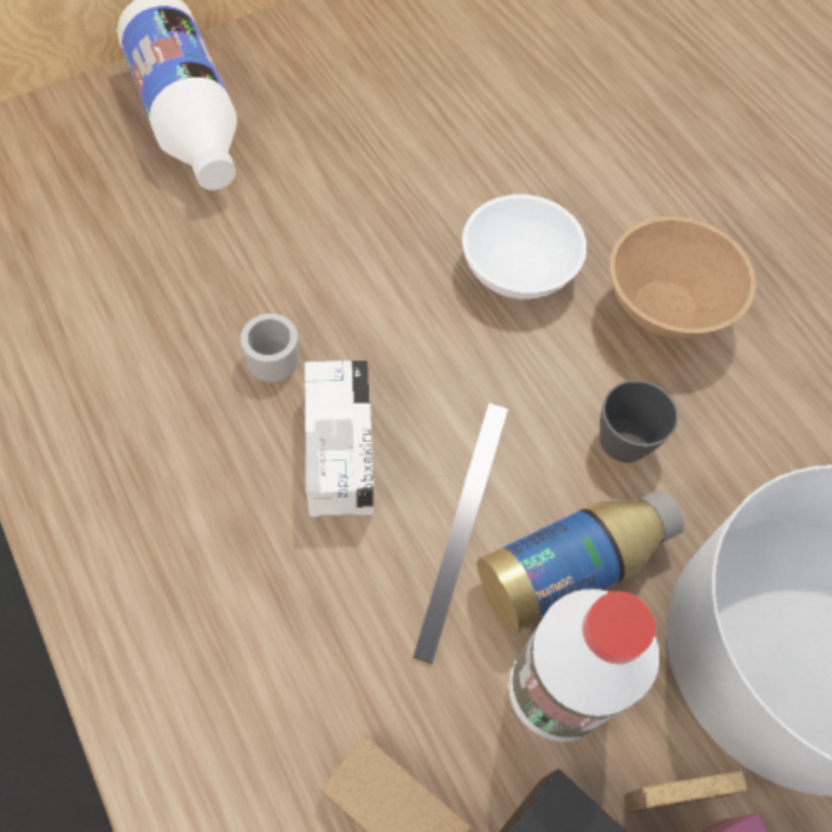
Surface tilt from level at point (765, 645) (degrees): 0 deg
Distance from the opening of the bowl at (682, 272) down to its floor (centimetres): 4.0 centimeters
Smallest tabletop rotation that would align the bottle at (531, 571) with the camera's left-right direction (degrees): 27 deg
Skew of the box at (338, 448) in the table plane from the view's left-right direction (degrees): 86 deg
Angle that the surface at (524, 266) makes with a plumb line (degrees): 90 deg
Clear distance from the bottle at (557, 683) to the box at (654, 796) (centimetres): 3.6 centimeters
